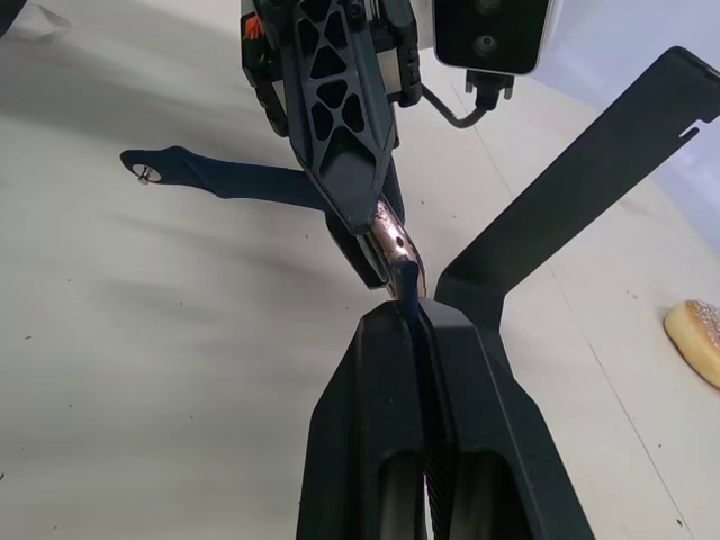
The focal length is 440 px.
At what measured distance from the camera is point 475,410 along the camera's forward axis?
62mm

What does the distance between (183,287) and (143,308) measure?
2.1cm

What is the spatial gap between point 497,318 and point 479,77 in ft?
0.508

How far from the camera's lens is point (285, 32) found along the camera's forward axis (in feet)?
0.394

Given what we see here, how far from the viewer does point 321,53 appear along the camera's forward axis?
0.114 metres

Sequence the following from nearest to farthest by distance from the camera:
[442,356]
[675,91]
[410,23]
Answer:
[442,356]
[410,23]
[675,91]

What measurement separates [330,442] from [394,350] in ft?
0.057

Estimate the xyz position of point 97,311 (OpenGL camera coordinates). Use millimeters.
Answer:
(-104, -17, -175)

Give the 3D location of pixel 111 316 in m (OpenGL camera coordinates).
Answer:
(-0.098, -0.019, -0.177)

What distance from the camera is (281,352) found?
20.1 cm

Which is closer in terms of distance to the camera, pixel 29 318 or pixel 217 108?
pixel 29 318

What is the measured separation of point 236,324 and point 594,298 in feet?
1.022

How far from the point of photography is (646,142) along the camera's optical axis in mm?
200

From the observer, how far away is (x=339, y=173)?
10.7cm

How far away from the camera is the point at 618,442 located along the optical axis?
27.4 cm

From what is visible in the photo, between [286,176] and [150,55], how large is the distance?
0.231m

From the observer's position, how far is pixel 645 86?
182mm

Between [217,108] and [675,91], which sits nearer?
[675,91]

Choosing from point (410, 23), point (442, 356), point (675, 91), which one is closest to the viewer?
point (442, 356)

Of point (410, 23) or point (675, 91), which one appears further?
point (675, 91)

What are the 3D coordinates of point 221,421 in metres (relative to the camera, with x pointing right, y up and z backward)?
(-0.053, -0.059, -0.171)

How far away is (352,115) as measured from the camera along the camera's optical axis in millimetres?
111

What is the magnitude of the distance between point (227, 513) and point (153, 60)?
0.280 meters
